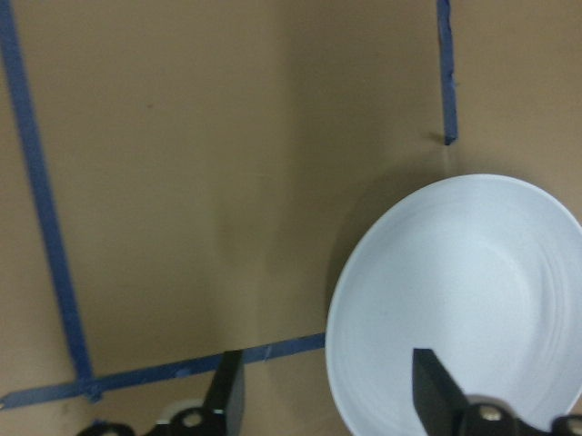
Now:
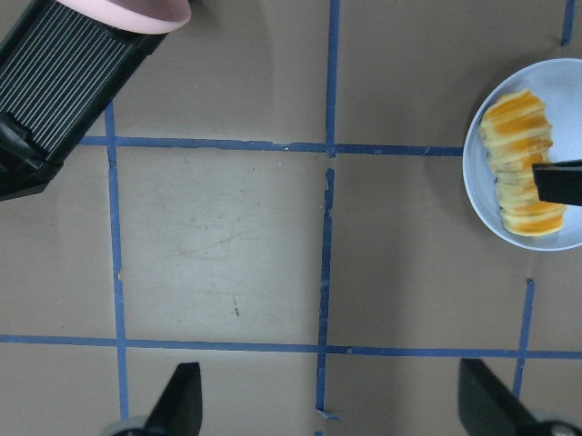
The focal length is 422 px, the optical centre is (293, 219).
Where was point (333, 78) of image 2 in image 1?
[65, 265]
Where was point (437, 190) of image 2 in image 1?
[300, 408]
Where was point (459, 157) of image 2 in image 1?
[322, 350]
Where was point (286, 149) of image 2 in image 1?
[2, 406]
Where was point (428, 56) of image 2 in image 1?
[237, 198]
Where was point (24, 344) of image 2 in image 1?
out of view
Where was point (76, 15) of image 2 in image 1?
out of view
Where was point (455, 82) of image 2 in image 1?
[292, 231]
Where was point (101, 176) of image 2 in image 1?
out of view
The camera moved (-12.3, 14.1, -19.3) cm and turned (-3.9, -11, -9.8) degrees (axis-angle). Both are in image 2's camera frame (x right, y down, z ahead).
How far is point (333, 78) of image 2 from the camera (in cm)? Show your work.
Match in image 1: (65, 265)
Lens distortion: small
Corrected for the turn = (65, 265) rotated by (3.9, 11, 9.8) degrees = (159, 204)
Disparity in x = 159 - 333 = -174 px
Pixels from centre = 159 - 293 = -134 px
Depth = (focal length * move right - pixels from centre * move ahead) / disparity = (422 * (-12.3) - (-134) * (-19.3)) / (-174) = (-5190.6 - 2586.2) / (-174) = -7776.8 / (-174) = 44.7 cm
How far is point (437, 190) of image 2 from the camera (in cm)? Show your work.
Match in image 1: (300, 408)
Lens distortion: small
Corrected for the turn = (300, 408) rotated by (3.9, 11, 9.8) degrees = (351, 382)
Disparity in y = 382 - 190 = 192 px
Pixels from centre = 382 - 219 = 163 px
Depth = (focal length * move down - pixels from centre * move ahead) / disparity = (422 * 14.1 - 163 * (-19.3)) / 192 = (5950.2 - (-3145.9)) / 192 = 9096.1 / 192 = 47.4 cm
